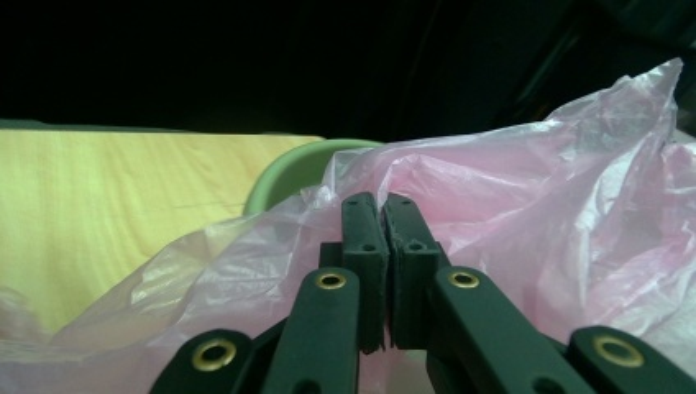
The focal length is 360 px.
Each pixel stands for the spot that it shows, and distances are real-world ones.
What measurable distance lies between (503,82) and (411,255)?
1.547 metres

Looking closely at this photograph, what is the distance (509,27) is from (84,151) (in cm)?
140.8

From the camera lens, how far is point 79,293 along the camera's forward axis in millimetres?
292

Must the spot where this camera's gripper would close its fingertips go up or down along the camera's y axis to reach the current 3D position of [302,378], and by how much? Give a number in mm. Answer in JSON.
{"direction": "down", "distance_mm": 18}

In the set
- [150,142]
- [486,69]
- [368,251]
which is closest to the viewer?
[368,251]

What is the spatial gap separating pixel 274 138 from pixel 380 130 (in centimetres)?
98.6

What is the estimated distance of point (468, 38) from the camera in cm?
135.7

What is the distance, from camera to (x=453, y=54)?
55.04 inches

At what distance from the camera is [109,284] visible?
0.307m

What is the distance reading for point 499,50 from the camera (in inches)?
53.61

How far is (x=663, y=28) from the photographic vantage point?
4.316 feet

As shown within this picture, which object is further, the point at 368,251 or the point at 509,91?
the point at 509,91

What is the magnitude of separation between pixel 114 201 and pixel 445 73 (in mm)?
1332

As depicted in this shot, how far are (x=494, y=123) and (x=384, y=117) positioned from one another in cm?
46.7

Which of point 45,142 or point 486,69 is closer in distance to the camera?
point 45,142

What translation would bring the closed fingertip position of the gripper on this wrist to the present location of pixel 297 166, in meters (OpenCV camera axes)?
(-0.037, -0.024, 0.092)

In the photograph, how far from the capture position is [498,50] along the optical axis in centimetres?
136.2

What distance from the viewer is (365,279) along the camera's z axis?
78 millimetres

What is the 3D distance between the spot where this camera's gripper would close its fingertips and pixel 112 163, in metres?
0.422

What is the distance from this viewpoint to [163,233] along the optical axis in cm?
37.0

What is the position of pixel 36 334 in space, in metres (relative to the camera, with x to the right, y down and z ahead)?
(-0.227, 0.100, 0.260)

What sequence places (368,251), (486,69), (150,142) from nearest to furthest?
(368,251) → (150,142) → (486,69)

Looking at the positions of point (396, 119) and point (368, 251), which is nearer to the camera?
point (368, 251)

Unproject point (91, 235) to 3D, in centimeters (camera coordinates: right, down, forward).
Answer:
(-24.3, 3.7, 33.6)

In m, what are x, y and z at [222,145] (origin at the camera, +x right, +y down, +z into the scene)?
(-0.186, -0.077, 0.532)

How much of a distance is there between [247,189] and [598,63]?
1.534 m

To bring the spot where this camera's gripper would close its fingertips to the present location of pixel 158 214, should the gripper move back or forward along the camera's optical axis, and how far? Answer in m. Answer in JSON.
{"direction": "forward", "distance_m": 0.275}
